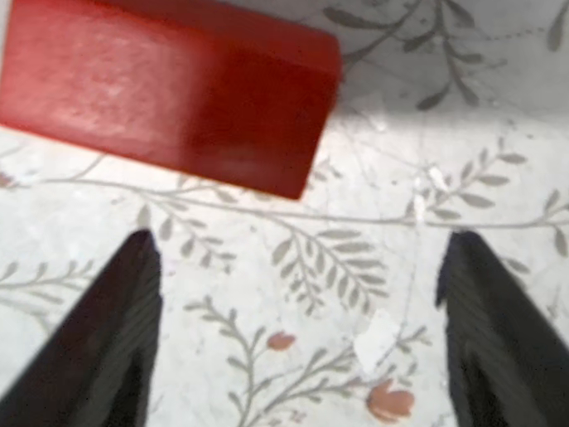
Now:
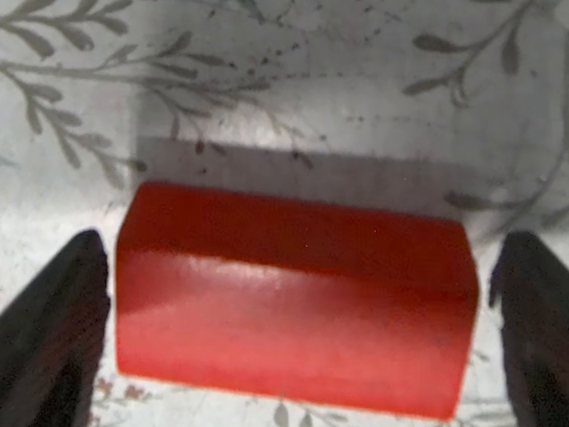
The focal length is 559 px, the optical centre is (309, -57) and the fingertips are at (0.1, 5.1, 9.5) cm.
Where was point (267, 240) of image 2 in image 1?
[157, 9]
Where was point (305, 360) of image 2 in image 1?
[173, 126]
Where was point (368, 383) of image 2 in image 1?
[228, 155]
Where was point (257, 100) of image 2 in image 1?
out of view
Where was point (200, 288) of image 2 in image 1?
[85, 44]
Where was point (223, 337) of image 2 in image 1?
[100, 95]
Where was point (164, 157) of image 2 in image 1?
out of view
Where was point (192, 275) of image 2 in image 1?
[80, 31]
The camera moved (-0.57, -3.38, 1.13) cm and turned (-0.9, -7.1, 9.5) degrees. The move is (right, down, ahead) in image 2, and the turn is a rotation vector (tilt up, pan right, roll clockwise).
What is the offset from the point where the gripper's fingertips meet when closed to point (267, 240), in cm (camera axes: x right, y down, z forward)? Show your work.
Match in image 1: (157, 9)
Lens distortion: small
Corrected for the turn = (157, 9) rotated by (0.9, 7.1, -9.5) degrees = (241, 17)
Disparity in y = 17 − 240 = -223 px
Pixels from centre = 17 − (-57) = 74 px
Depth = (focal length × move down − pixels from centre × move ahead) ÷ disparity = (559 × (-3.38) − 74 × 1.13) ÷ (-223) = (-1889.42 − 83.62) ÷ (-223) = -1973.04 ÷ (-223) = 8.8 cm
Right of the camera ≈ -0.7 cm
Down from the camera ≈ 4.4 cm
From the fingertips = (right, down, depth) − fingertips = (-0.7, 4.4, 8.8) − (0.1, 5.1, 9.5) = (-0.8, -0.7, -0.7) cm
Between the fingers? yes
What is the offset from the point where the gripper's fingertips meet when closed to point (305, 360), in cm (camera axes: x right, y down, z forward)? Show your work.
Match in image 1: (173, 126)
Lens distortion: small
Corrected for the turn = (173, 126) rotated by (0.9, 7.1, -9.5) degrees = (275, 127)
Disparity in y = 127 − 360 = -233 px
Pixels from centre = 127 − (-57) = 184 px
Depth = (focal length × move down − pixels from centre × move ahead) ÷ disparity = (559 × (-3.38) − 184 × 1.13) ÷ (-233) = (-1889.42 − 207.92) ÷ (-233) = -2097.34 ÷ (-233) = 9.0 cm
Right of the camera ≈ -0.1 cm
Down from the camera ≈ 6.3 cm
From the fingertips = (right, down, depth) − fingertips = (-0.1, 6.3, 9.0) − (0.1, 5.1, 9.5) = (-0.2, 1.2, -0.5) cm
Between the fingers? yes
